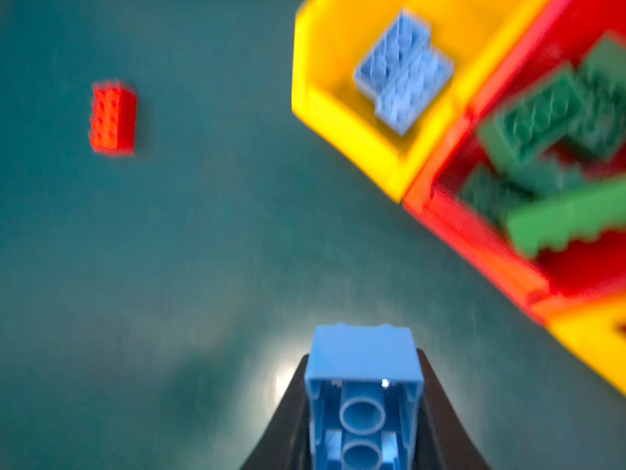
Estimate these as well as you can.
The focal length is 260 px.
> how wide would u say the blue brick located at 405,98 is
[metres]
0.032 metres
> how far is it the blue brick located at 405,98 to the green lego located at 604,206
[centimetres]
14.0 centimetres
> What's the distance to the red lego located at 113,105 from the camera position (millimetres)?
272 millimetres
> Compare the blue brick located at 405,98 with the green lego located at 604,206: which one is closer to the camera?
the green lego
